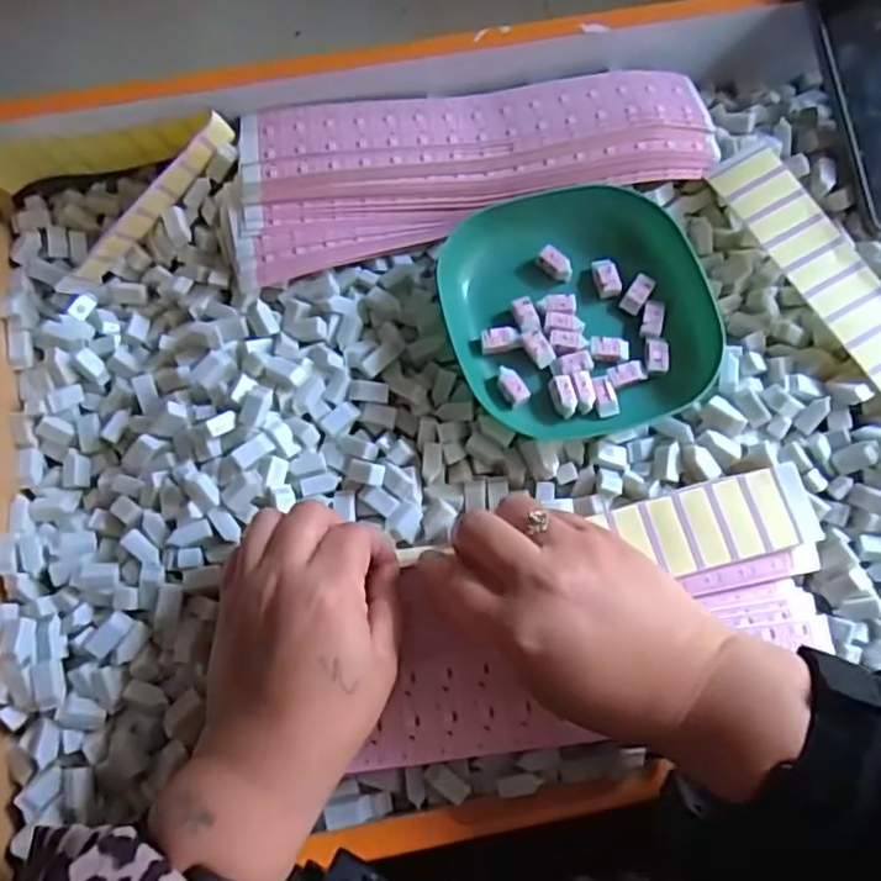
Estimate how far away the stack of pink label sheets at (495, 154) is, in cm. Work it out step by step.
Edge pixels: (228, 223), (703, 103)
Actual size ≈ 28.2 cm
Size in pixels = √((703 - 228)² + (223 - 103)²) = 490 px
Focal length ≈ 740 px
Distance from the camera = focal length · actual size / size in pixels = 740 · 28.2 / 490 = 42.6 cm
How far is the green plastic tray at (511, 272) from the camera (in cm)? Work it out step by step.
Edge pixels: (440, 308), (718, 310)
Actual size ≈ 14.8 cm
Size in pixels = √((718 - 440)² + (310 - 308)²) = 278 px
Distance from the camera = focal length · actual size / size in pixels = 740 · 14.8 / 278 = 39.4 cm
